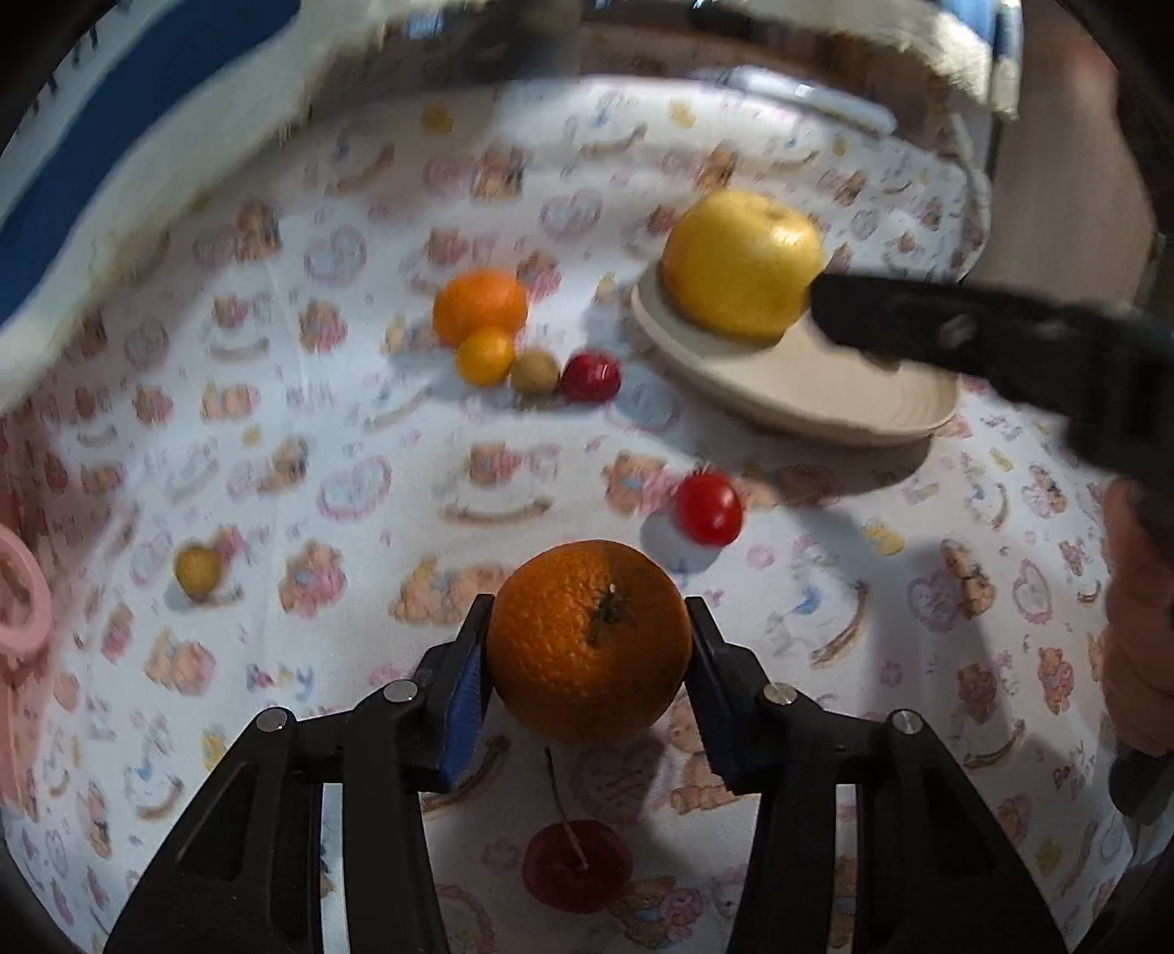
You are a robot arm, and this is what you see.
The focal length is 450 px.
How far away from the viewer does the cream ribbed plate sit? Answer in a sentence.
In this image, the depth of the cream ribbed plate is roughly 20.6 centimeters.
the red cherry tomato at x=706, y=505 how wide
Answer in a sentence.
The width across the red cherry tomato at x=706, y=505 works out to 2.3 centimeters.
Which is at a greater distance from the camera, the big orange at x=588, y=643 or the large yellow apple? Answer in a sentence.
When the big orange at x=588, y=643 and the large yellow apple are compared by camera distance, the farther is the large yellow apple.
